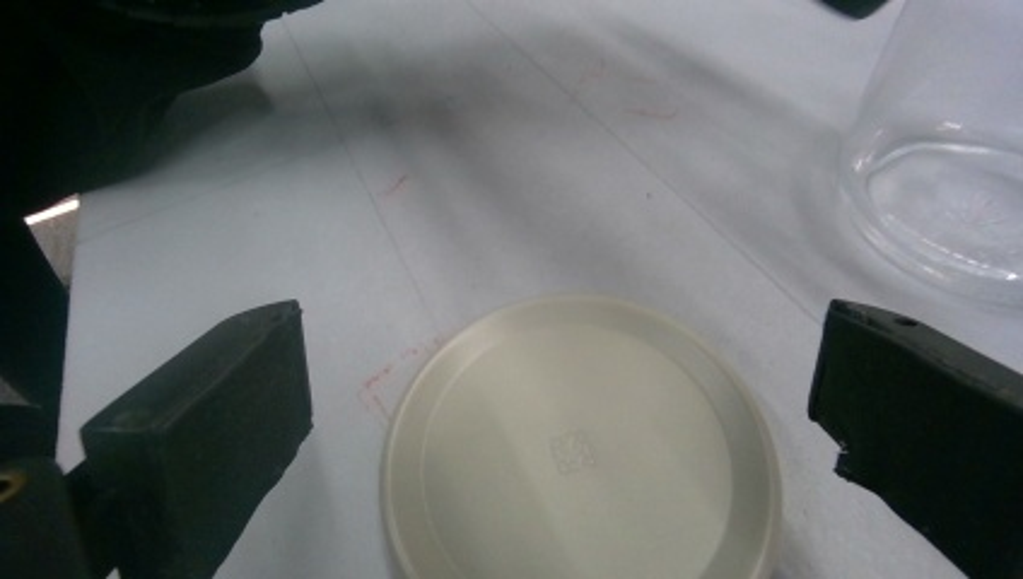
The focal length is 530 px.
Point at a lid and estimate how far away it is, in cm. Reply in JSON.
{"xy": [580, 464], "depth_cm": 10.8}
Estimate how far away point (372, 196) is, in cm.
19.5
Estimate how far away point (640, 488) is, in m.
0.104
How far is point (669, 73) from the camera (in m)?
0.223
